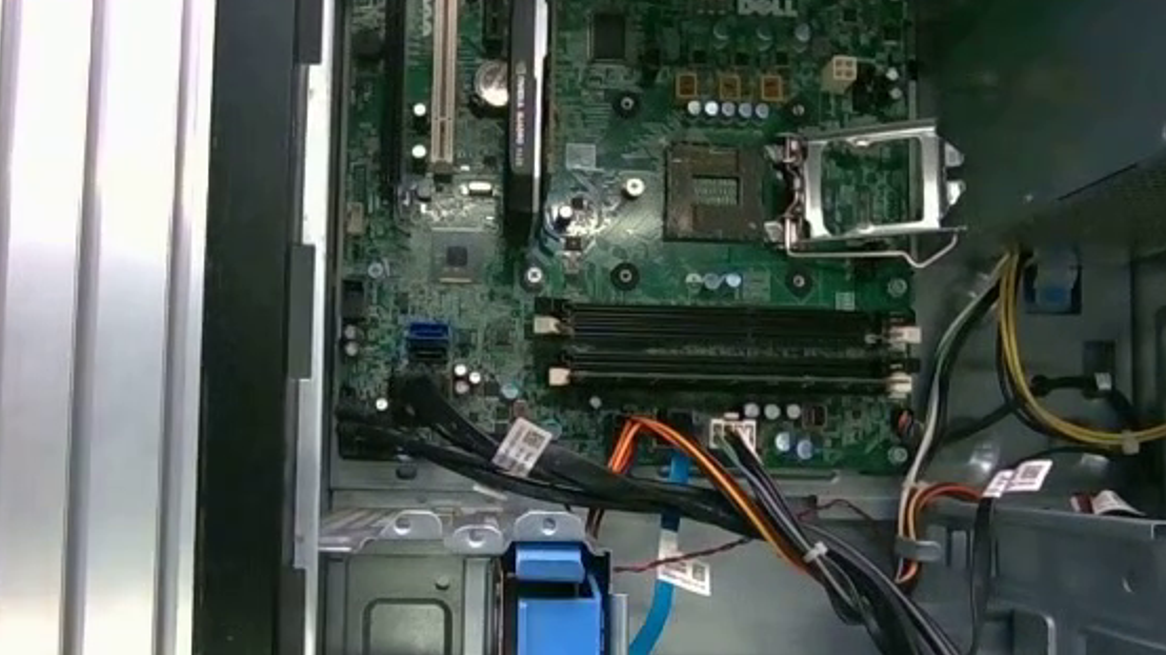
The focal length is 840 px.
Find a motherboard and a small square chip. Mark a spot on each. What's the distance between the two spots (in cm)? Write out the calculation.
Motherboard: at (579, 78), depth ≈ 35.8 cm
Small square chip: at (714, 184), depth ≈ 35.7 cm
Difference across the image ≈ 7.3 cm
Depth difference = 35.8 - 35.7 = 0.1 cm
Distance = √(difference across the image² + depth difference²) = √(7.3² + 0.1²) = 7.3 cm
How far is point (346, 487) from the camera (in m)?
0.35
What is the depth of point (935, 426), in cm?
35.1
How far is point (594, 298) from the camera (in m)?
0.35
